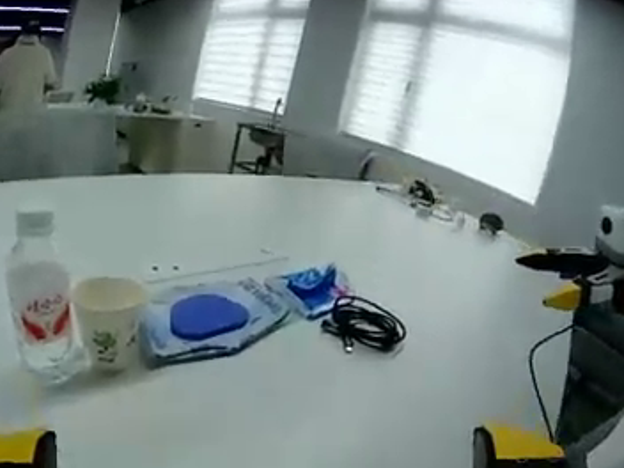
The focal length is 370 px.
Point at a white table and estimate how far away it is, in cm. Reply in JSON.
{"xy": [220, 452], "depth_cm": 30.3}
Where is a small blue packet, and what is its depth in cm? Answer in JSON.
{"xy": [311, 284], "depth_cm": 59.1}
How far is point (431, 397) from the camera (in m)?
0.42
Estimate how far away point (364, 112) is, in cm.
280.1
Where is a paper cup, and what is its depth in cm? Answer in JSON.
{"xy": [110, 321], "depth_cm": 32.7}
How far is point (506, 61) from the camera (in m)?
1.87
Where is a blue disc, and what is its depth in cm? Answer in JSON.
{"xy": [204, 321], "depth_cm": 46.2}
